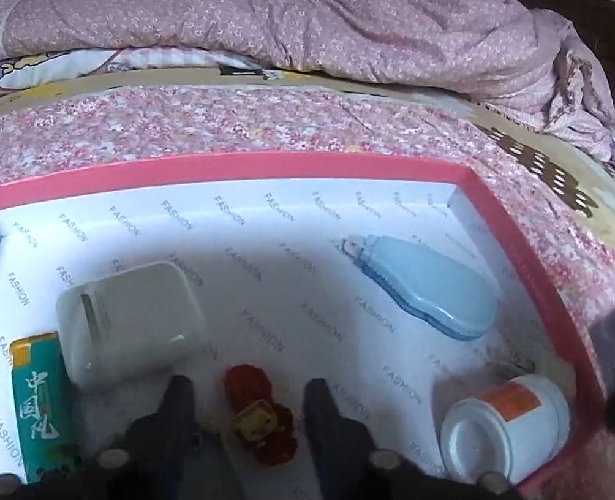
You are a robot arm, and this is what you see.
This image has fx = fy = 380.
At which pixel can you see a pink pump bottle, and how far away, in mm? No pink pump bottle in view
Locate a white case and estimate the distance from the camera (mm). (133, 323), 117mm
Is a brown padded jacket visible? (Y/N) N
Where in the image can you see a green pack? (37, 405)
